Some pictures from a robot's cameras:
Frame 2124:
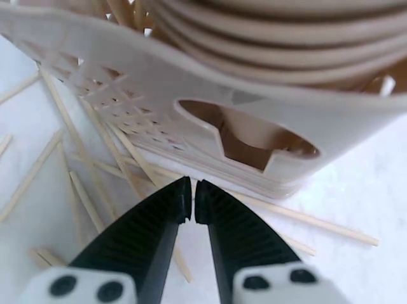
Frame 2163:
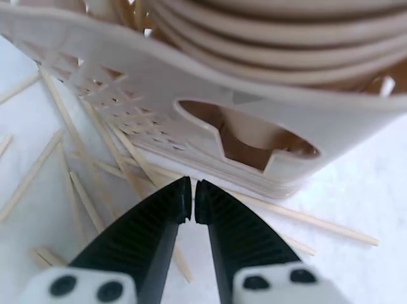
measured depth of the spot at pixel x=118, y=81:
10.2 cm
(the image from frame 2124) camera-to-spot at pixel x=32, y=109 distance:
25.5 cm
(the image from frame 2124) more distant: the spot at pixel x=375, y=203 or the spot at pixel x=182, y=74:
the spot at pixel x=375, y=203
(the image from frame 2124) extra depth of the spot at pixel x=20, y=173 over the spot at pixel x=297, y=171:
11.1 cm
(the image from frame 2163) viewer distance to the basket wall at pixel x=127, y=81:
9.9 cm
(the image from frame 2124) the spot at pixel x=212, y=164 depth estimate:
19.0 cm
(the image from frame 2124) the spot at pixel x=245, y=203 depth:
20.9 cm
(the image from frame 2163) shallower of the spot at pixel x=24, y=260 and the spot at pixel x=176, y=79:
the spot at pixel x=176, y=79
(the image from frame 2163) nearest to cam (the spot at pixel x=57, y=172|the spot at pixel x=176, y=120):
the spot at pixel x=176, y=120
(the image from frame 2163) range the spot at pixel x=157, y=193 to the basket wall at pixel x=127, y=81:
5.2 cm
